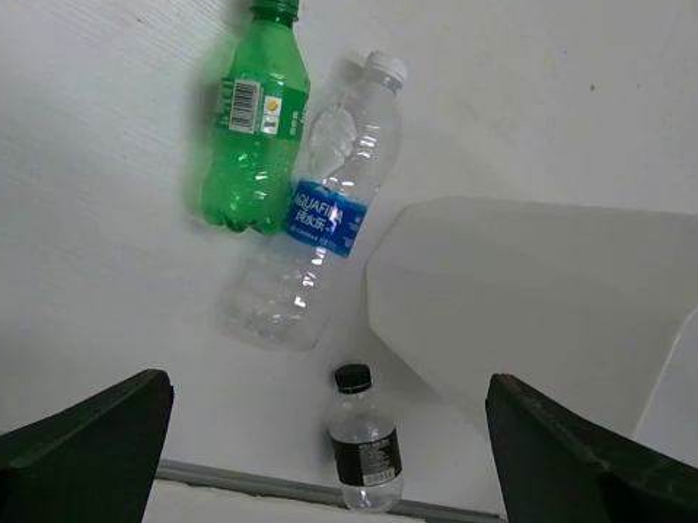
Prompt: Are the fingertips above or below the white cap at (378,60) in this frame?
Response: The fingertips appear below the white cap at (378,60) in the frame.

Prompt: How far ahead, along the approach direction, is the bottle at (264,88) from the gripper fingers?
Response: Something like 25.4 cm.

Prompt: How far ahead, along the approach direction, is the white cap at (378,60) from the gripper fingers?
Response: Something like 31.9 cm.

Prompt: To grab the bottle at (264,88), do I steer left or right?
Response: For the bottle at (264,88), it's left.

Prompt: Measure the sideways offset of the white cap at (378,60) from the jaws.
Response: 2.6 cm right, approximately.

